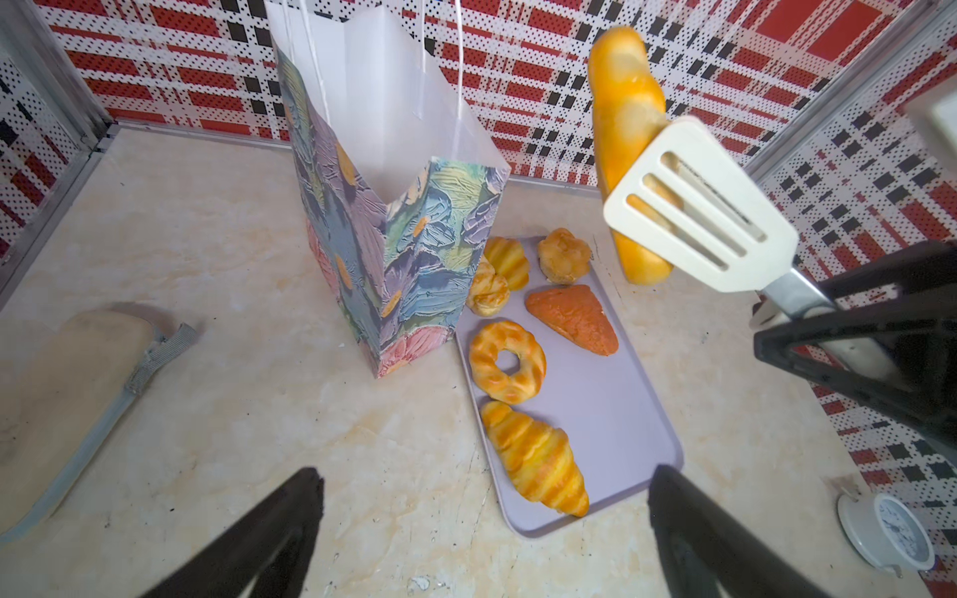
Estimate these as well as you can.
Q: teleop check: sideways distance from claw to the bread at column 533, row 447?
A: 5.5 cm right, roughly.
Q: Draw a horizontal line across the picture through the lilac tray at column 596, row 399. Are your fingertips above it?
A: No.
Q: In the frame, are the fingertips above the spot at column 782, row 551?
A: Yes.
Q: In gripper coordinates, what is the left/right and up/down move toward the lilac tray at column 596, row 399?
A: Move the gripper 15.7 cm right and 24.2 cm down.
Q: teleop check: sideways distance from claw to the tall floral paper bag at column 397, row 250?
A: 6.0 cm left, roughly.
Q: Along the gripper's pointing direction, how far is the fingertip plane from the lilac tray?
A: The lilac tray is 29.3 cm ahead.
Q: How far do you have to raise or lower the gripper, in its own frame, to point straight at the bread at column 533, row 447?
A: The up/down offset of the bread at column 533, row 447 from the tool axis, in gripper coordinates, is 21.5 cm down.
